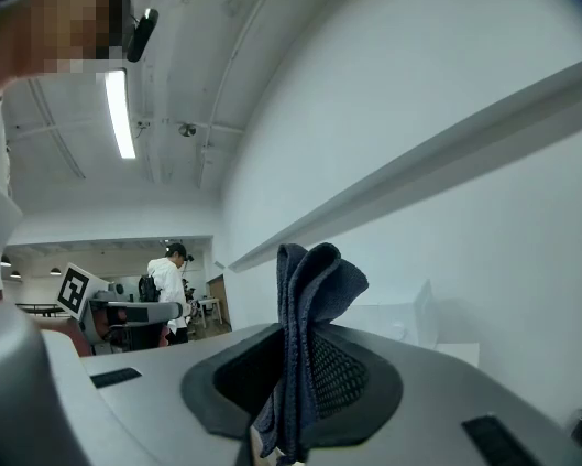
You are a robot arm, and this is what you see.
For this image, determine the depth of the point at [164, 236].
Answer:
256cm
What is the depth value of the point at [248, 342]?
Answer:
7cm
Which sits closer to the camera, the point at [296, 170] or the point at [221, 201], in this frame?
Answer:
the point at [296, 170]
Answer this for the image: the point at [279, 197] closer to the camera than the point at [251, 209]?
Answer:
yes
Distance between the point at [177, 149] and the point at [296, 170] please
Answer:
239cm
